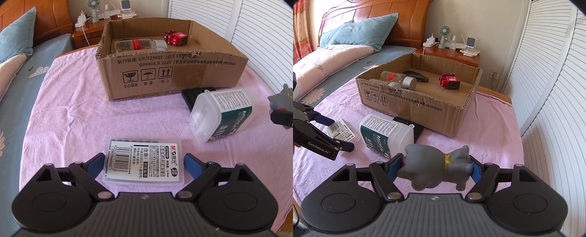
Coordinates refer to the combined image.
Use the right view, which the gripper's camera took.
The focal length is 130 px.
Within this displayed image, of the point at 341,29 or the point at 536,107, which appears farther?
the point at 341,29

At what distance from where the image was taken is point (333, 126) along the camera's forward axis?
0.797 ft

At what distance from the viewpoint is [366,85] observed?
0.856 feet

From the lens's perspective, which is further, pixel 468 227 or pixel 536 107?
pixel 536 107

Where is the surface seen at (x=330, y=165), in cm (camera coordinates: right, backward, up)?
(-19.3, -19.1, -7.5)

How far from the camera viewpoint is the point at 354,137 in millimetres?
234

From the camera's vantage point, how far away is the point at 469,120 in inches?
12.39

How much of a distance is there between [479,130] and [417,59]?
0.325m

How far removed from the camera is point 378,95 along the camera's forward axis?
0.880 ft

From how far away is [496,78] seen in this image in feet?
4.032

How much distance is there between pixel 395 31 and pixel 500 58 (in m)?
1.010

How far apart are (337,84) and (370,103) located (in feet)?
1.451

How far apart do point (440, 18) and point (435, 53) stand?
0.485 meters

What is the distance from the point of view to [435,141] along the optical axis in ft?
0.851

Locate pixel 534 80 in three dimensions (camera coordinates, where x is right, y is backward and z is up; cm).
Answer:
(57.4, -60.0, 25.9)

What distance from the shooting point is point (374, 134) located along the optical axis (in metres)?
0.186

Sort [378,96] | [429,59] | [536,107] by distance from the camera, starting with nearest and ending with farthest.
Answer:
[378,96] < [429,59] < [536,107]
